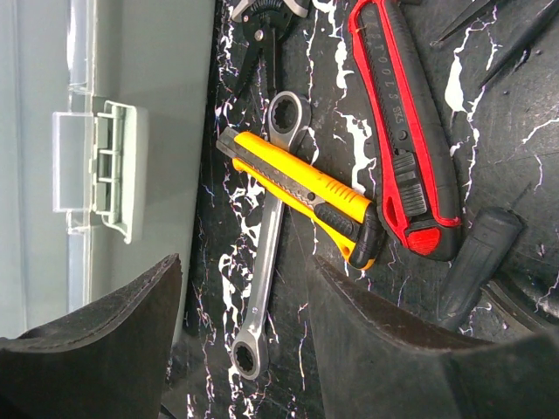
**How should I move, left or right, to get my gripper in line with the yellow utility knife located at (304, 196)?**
right

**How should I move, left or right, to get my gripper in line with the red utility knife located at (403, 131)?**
right

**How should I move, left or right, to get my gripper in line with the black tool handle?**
right

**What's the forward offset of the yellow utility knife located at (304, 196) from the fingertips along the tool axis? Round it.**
8 cm

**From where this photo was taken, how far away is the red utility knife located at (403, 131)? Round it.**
20 cm

